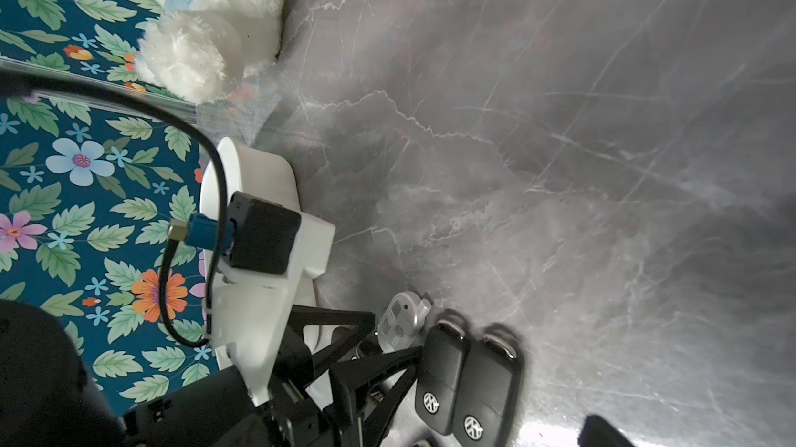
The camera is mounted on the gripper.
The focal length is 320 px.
If the white plush bear at (213, 40) were picked up and set down at the black car key at (490, 380), which way would it have moved across the image: left or right?
Right.

If the black car key at (490, 380) were pushed to the white plush bear at (213, 40), would it move closer to the viewer or farther from the viewer?
Farther.

To put the white plush bear at (213, 40) at the black car key at (490, 380), which way in the frame must it move? Answer with up or down.
Down.

